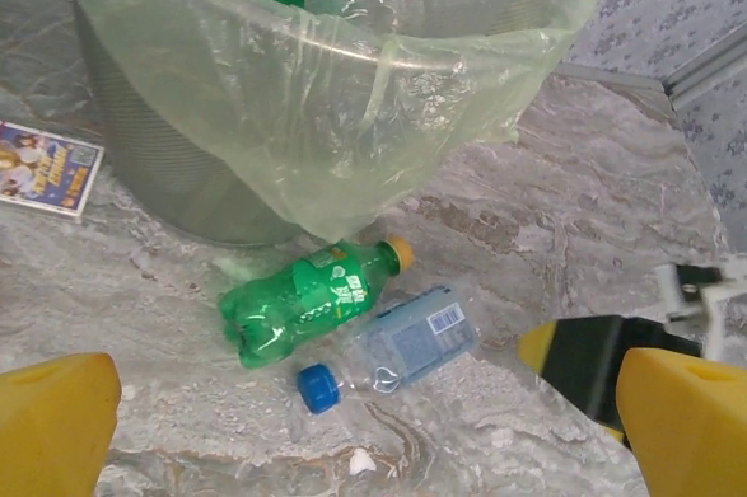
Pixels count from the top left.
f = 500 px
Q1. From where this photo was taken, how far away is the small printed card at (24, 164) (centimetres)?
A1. 35.9 centimeters

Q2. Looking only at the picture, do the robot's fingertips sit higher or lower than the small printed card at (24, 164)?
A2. Lower

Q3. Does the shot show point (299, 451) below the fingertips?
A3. Yes

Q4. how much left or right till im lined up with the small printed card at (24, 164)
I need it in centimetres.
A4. Left 24.7 centimeters

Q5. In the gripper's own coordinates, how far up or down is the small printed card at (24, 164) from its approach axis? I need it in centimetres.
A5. Down 6.5 centimeters

